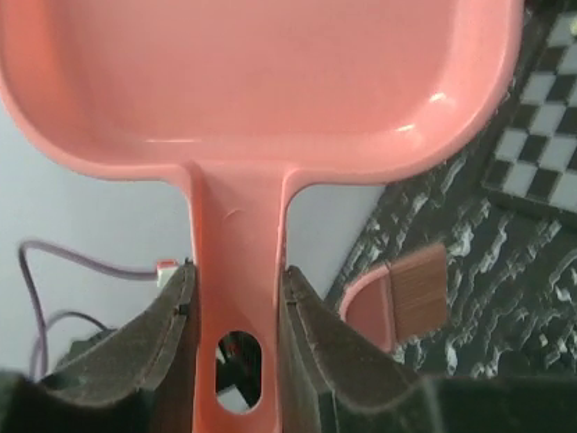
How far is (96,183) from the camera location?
84.9cm

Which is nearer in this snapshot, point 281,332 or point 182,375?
point 182,375

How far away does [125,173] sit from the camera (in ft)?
0.462

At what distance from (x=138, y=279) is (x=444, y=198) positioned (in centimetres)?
51.2

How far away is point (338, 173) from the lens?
14.0 centimetres

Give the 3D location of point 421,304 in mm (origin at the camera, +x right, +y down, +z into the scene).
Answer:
(133, 88, 563)

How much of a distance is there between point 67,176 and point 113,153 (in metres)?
0.749

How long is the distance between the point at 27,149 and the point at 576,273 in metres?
0.743

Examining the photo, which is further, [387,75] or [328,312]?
[387,75]

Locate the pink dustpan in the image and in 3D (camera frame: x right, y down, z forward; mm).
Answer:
(260, 18), at (-8, -58, 158)

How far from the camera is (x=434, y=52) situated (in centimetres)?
15.9

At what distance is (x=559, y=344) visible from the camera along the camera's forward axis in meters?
0.533

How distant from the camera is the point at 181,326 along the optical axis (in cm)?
9.8

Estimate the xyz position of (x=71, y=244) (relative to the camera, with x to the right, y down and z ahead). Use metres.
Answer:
(-0.358, 0.046, 0.876)

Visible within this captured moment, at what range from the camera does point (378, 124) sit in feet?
0.538

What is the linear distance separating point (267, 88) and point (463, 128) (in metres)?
0.057

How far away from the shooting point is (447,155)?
5.57 inches

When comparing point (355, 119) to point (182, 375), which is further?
point (355, 119)
